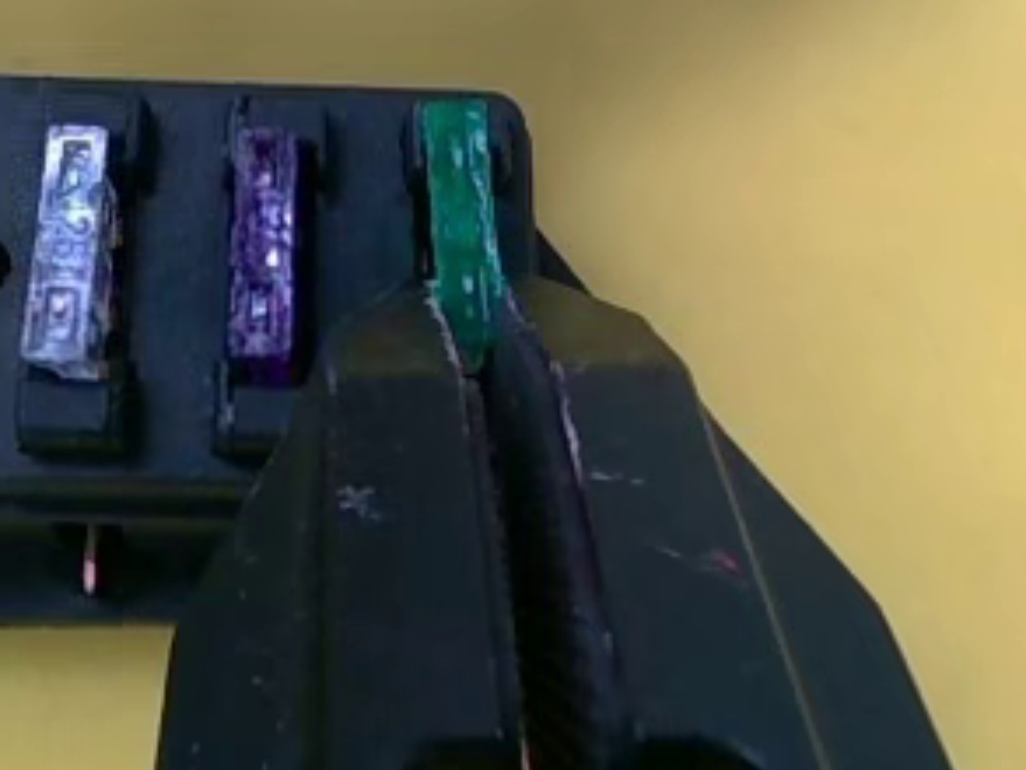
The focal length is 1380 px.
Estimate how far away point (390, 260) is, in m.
0.114
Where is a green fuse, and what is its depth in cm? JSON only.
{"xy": [453, 124], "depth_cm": 11.2}
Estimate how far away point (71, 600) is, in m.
0.117
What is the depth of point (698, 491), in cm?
7.0
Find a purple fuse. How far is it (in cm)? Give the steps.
Pixel: (264, 155)
Edges: (262, 127), (262, 383)
Size in pixels = 383 - 127 = 256 px
Real size ≈ 2.2 cm
Depth = focal length × real size / size in pixels = 1380 × 2.2 / 256 = 11.9 cm
